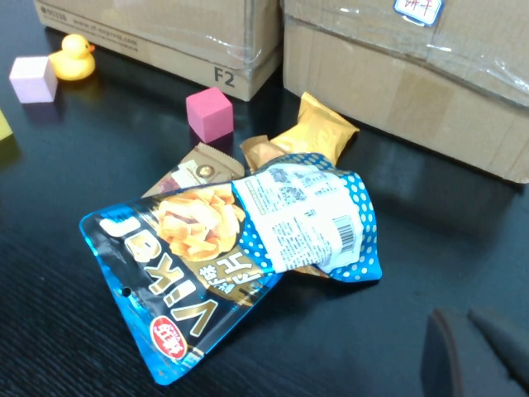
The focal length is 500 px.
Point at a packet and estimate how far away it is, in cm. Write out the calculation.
Location: (188, 258)
Opposite edges: (118, 304), (362, 183)
Apparent size = √((362 − 118)² + (304 − 183)²) = 272 px
True size ≈ 22.9 cm
Depth = focal length × true size ÷ apparent size = 500 × 22.9 ÷ 272 = 42.1 cm
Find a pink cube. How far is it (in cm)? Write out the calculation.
Location: (210, 111)
Opposite edges: (200, 92), (220, 136)
Apparent size = √((220 − 200)² + (136 − 92)²) = 48 px
True size ≈ 5.1 cm
Depth = focal length × true size ÷ apparent size = 500 × 5.1 ÷ 48 = 53.1 cm
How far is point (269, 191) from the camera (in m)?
0.423
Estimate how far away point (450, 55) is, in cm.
43.8
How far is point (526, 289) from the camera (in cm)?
44.5
